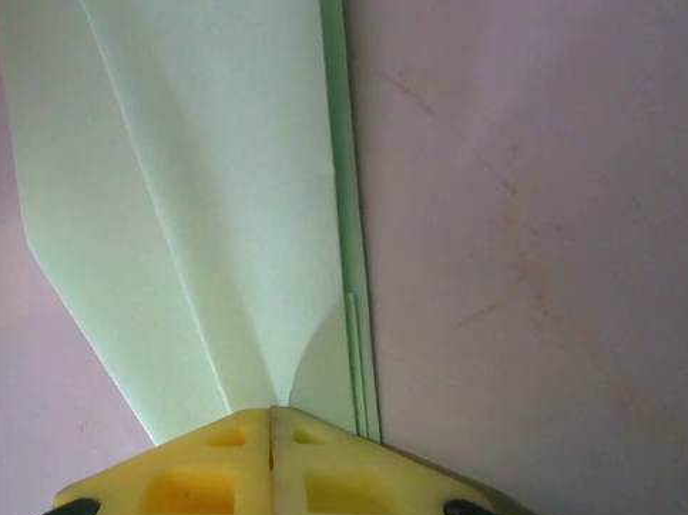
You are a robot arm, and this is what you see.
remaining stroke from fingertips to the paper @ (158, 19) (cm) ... 2.8
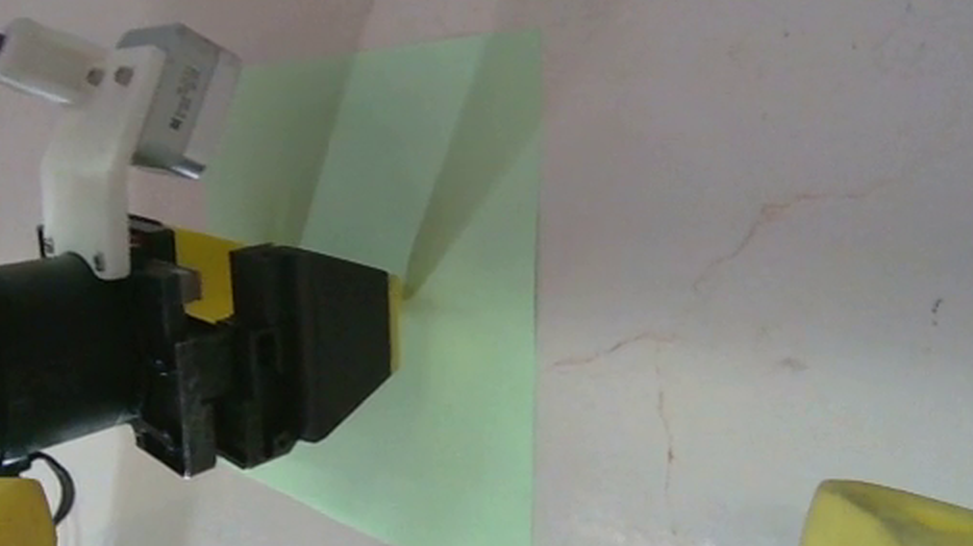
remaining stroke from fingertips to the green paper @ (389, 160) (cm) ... 20.0
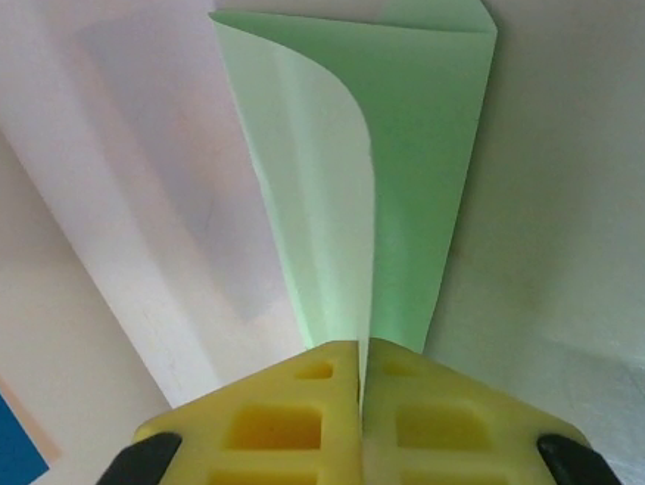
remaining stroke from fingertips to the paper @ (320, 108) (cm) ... 3.8
